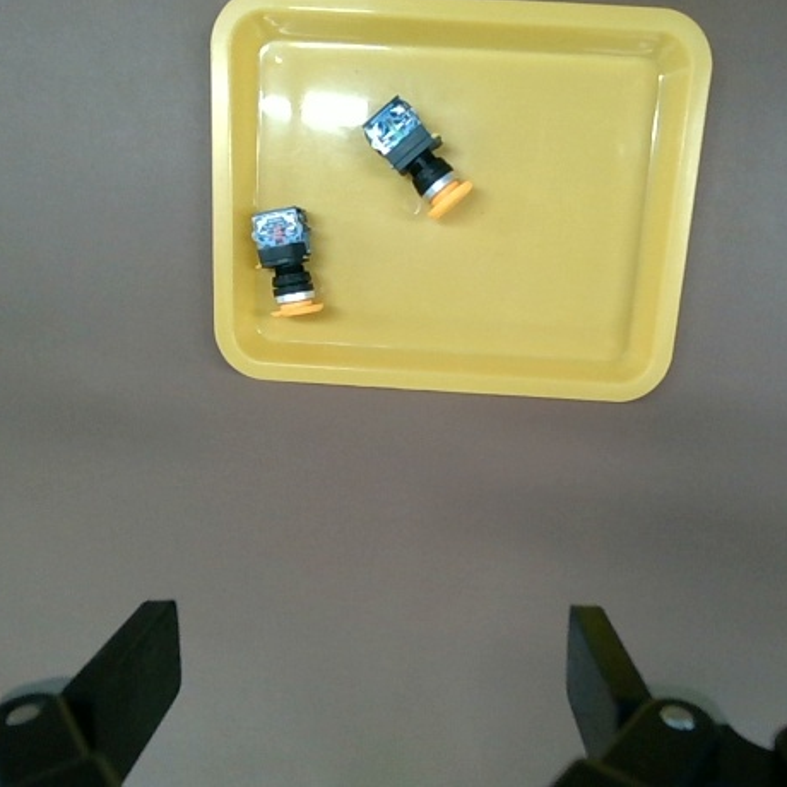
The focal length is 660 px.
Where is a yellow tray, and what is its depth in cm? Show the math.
Location: (543, 291)
Endpoints: (215, 180), (691, 208)
Apparent size = √((691 − 215)² + (208 − 180)²) = 477 px
Actual size ≈ 33.4 cm
Depth = focal length × actual size ÷ apparent size = 660 × 33.4 ÷ 477 = 46.2 cm
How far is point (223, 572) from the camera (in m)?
0.558
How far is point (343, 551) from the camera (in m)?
0.549
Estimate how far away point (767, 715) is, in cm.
56.8
